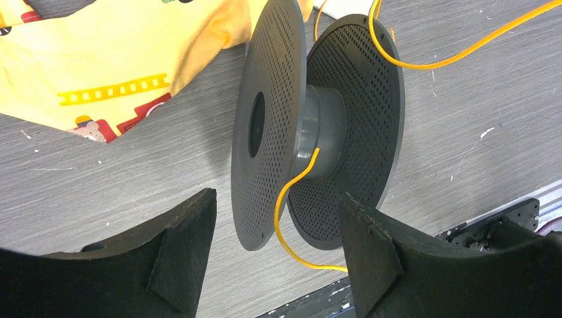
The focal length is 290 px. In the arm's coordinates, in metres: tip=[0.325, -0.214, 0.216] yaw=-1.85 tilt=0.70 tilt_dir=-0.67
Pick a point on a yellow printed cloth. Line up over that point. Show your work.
Yellow printed cloth: pixel (98, 63)
Where the gripper would land: (249, 163)
Error right in the picture ≈ -0.117 m
Error up in the picture ≈ 0.077 m
Picture right, in the arm's axes = (cos(yaw), sin(yaw)) = (cos(-1.85), sin(-1.85)) = (-0.276, -0.961)
Picture up, in the arm's axes = (-sin(yaw), cos(yaw)) = (0.961, -0.276)
Move = error right · picture right + error up · picture up = -0.117 · (-0.276, -0.961) + 0.077 · (0.961, -0.276) = (0.106, 0.091) m
New position = tip + move = (0.325, -0.214) + (0.106, 0.091) = (0.431, -0.123) m
Length of the move = √(0.106² + 0.091²) = 0.140 m
Already lined up (within 0.02 m)? 0.140 ≥ 0.02, so no
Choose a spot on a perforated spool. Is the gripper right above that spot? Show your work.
Perforated spool: pixel (348, 67)
Where the gripper would land: (249, 163)
Error right in the picture ≈ 0.076 m
Error up in the picture ≈ 0.070 m
Picture right, in the arm's axes = (cos(yaw), sin(yaw)) = (cos(-1.85), sin(-1.85)) = (-0.276, -0.961)
Picture up, in the arm's axes = (-sin(yaw), cos(yaw)) = (0.961, -0.276)
Move = error right · picture right + error up · picture up = 0.076 · (-0.276, -0.961) + 0.070 · (0.961, -0.276) = (0.046, -0.092) m
New position = tip + move = (0.325, -0.214) + (0.046, -0.092) = (0.371, -0.306) m
Length of the move = √(0.046² + (-0.092)²) = 0.103 m
Lined up (within 0.02 m)? 0.103 ≥ 0.02, so no
